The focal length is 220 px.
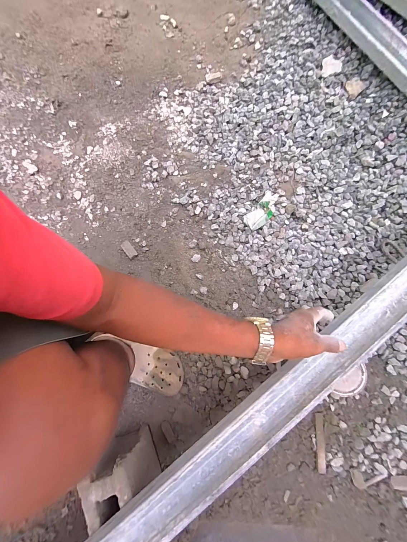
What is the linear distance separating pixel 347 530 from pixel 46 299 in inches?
35.54

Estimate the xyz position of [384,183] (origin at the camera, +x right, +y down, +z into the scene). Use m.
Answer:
(0.624, -0.301, 0.745)

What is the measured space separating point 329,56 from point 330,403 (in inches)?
48.23

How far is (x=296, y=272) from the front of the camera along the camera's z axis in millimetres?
688

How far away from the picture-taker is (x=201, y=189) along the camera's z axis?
28.97 inches

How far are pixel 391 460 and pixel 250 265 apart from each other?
2.118 feet

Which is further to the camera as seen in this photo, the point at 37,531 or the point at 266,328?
the point at 37,531

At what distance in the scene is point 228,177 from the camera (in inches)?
29.76

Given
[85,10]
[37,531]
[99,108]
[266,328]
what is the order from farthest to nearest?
[85,10]
[99,108]
[37,531]
[266,328]

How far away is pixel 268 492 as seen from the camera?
0.59 metres

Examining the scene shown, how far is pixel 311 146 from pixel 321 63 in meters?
0.35

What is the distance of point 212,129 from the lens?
30.38 inches

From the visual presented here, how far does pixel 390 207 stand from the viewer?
72.6 cm

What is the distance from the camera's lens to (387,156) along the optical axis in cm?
75.4

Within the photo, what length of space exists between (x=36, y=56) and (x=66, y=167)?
483 millimetres

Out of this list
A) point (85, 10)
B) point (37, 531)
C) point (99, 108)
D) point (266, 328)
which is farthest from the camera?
point (85, 10)

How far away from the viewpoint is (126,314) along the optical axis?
28.7 cm

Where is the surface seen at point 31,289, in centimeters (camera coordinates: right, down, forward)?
(-15.2, 1.6, 19.1)

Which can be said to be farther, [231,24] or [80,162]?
[231,24]

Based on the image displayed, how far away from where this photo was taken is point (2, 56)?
31.77 inches

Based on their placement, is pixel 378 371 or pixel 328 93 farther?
pixel 328 93

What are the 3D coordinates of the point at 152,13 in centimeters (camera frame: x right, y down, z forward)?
(-20.5, -103.7, 86.9)

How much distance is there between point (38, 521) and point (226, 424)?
622mm
